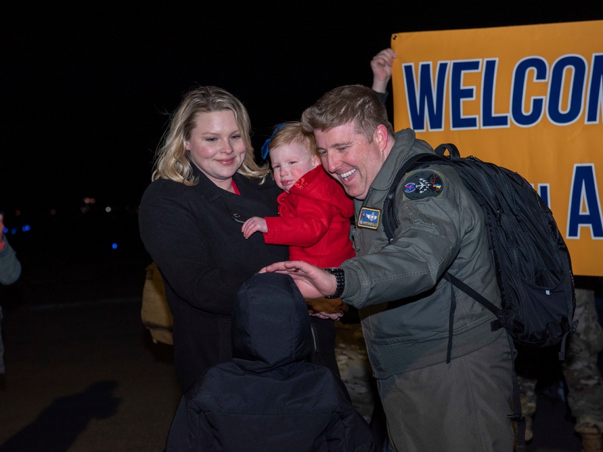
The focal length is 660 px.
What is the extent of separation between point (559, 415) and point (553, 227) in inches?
159

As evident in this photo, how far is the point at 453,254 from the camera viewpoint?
7.78 ft

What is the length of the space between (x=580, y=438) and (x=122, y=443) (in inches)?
151

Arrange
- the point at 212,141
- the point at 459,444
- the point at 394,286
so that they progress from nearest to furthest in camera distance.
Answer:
the point at 394,286, the point at 459,444, the point at 212,141

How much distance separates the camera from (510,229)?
2.66m

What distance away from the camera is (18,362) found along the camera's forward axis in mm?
8374

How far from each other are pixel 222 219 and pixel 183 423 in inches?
39.3

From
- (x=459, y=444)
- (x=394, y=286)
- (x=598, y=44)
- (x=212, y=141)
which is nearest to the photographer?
(x=394, y=286)

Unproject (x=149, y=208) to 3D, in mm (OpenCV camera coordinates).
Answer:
(-674, -76, 2942)

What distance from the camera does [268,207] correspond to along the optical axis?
131 inches

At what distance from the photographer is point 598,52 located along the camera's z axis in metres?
4.00

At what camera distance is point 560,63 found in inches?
161

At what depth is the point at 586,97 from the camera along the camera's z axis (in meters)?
4.04

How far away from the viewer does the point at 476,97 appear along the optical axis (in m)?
4.25

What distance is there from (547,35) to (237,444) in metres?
3.18

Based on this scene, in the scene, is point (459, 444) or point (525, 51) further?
point (525, 51)

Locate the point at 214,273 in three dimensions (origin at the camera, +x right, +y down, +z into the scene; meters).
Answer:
(-0.37, 0.20, 2.82)

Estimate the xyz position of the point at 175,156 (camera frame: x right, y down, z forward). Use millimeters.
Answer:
(-592, -326, 3123)

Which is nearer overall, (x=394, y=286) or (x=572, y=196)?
(x=394, y=286)

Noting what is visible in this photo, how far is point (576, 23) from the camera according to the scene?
4.03 m

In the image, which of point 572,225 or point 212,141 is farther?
point 572,225

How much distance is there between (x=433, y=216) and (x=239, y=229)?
1.03 m

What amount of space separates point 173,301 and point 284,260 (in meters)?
0.57
